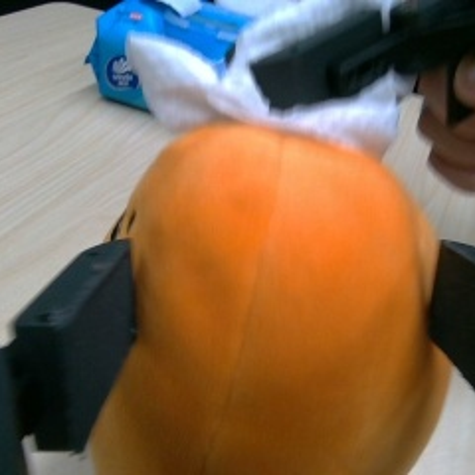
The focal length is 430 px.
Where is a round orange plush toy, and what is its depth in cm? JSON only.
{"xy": [284, 377], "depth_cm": 8.3}
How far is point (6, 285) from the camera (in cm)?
22.8
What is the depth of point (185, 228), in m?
0.092
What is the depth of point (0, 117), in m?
0.350
